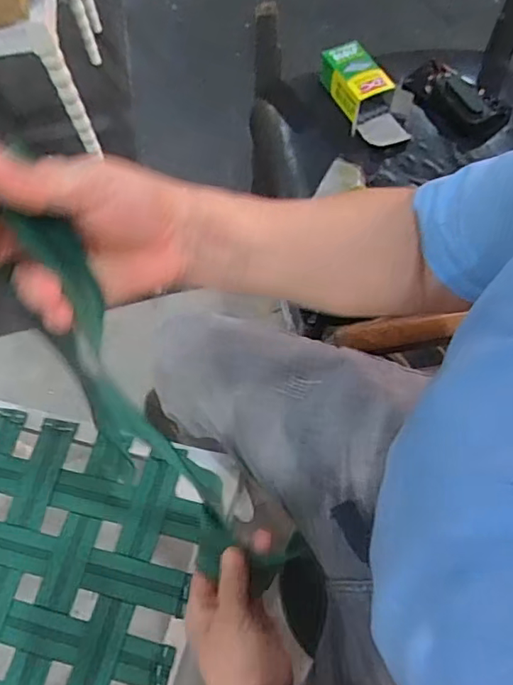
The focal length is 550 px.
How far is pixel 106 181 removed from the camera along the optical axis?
313mm

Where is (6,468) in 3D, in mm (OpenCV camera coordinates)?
(-309, 155, 683)

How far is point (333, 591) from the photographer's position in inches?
21.62

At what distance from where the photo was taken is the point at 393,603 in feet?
1.35

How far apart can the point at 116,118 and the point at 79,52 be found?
0.20 m

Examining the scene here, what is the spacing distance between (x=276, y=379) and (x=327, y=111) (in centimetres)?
48.2

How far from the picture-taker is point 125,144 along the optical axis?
1.54 metres

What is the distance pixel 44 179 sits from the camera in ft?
0.96

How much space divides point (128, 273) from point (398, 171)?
583 mm

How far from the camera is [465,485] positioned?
32.0 centimetres

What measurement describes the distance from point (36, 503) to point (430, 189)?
563 mm

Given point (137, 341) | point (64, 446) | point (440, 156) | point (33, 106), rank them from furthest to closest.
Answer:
point (33, 106), point (440, 156), point (64, 446), point (137, 341)

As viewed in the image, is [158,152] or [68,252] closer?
[68,252]

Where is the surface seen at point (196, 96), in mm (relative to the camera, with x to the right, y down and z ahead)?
(-170, -694, 1531)

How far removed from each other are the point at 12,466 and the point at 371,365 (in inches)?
17.91

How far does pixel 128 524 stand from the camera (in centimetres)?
64.8

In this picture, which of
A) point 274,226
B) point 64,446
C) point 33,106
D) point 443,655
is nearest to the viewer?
point 443,655

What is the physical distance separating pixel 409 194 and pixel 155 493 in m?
0.44

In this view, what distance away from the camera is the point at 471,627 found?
292 millimetres

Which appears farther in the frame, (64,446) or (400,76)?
(400,76)

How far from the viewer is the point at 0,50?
104.1 cm

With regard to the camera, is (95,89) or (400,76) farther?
(95,89)

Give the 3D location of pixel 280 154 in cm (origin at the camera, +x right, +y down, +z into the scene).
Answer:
(3.8, -29.5, 85.3)
